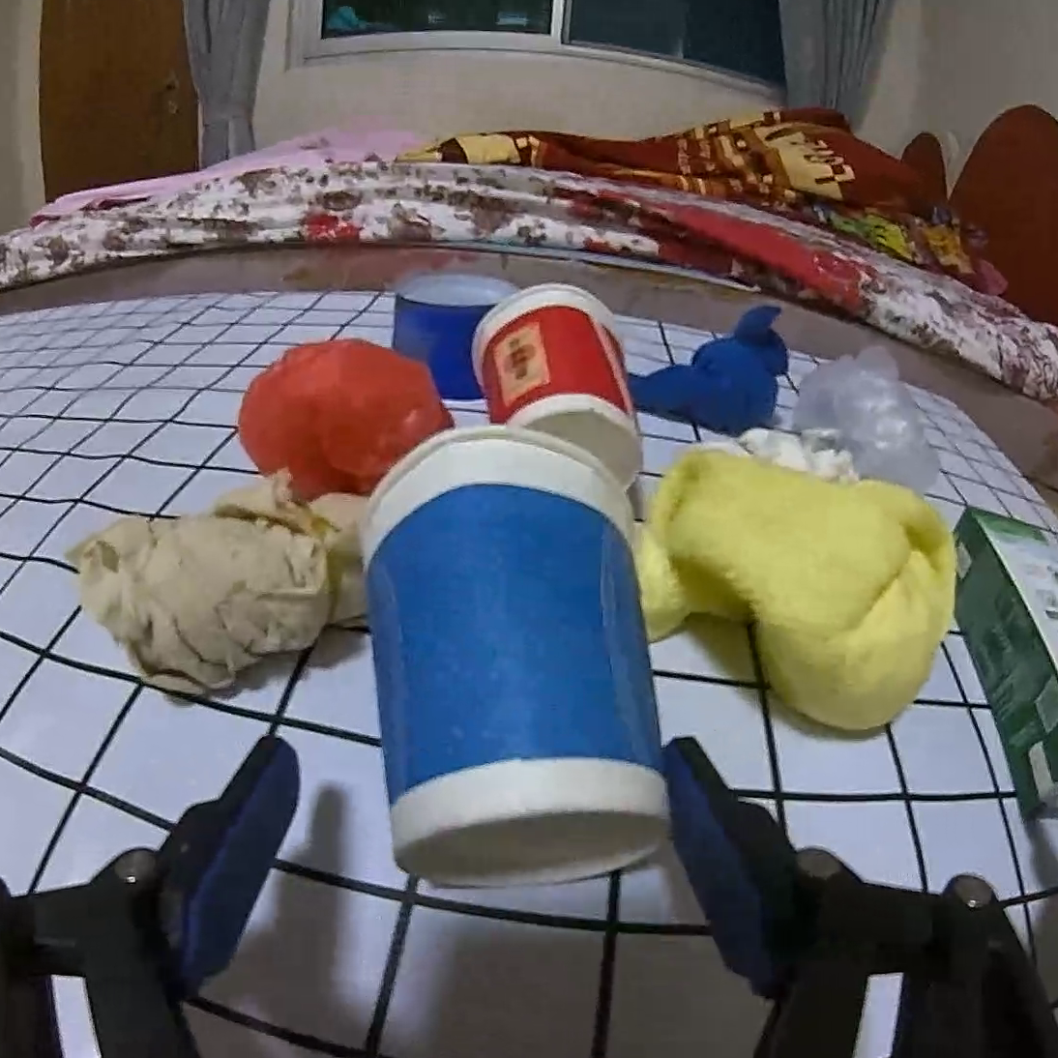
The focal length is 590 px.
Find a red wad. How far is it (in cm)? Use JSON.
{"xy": [336, 414], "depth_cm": 15.6}
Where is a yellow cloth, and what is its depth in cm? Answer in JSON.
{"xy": [810, 587], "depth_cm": 12.8}
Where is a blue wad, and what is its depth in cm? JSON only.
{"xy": [723, 380], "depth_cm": 27.5}
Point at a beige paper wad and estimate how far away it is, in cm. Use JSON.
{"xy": [210, 587], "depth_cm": 14.2}
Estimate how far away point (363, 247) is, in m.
0.476
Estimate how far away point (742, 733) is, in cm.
15.2
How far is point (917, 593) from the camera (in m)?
0.136
